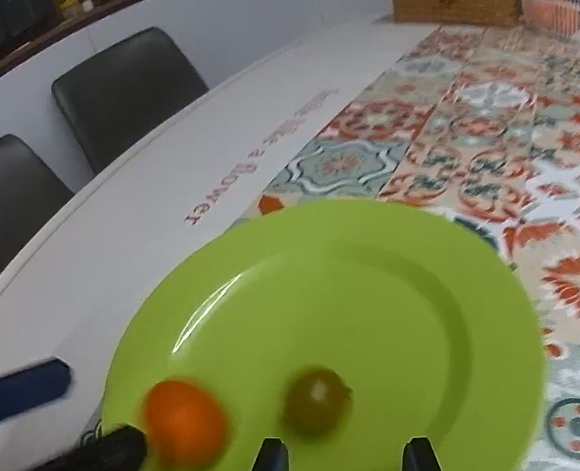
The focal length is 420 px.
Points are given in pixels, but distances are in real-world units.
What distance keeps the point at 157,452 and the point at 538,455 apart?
0.544ft

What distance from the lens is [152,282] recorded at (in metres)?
0.295

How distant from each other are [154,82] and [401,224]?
959 mm

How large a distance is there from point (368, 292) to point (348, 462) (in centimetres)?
9.3

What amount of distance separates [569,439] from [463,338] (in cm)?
6.8

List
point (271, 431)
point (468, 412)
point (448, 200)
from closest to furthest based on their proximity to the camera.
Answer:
point (468, 412) < point (271, 431) < point (448, 200)

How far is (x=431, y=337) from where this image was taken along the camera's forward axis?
185 millimetres

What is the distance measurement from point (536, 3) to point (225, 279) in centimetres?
78.4

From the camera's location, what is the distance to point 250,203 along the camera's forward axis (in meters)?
0.338

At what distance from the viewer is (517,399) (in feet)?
0.447

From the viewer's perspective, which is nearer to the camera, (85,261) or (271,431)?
(271,431)

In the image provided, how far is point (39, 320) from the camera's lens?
1.029 feet

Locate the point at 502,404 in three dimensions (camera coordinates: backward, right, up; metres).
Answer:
(-0.138, 0.082, -0.063)

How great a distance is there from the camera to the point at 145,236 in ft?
1.154

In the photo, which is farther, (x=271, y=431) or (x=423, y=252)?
(x=423, y=252)

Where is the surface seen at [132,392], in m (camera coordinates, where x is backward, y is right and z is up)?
(-0.198, -0.085, -0.077)

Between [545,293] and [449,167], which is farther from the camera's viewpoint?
[449,167]

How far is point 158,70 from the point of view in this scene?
1.013 meters

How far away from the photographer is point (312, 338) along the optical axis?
0.206m

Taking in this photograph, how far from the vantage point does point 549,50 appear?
53.0 cm

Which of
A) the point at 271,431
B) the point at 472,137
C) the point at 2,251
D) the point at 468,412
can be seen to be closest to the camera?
the point at 468,412

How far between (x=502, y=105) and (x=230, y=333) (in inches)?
13.81

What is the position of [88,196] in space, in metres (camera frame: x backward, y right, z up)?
(-0.483, -0.250, 0.060)
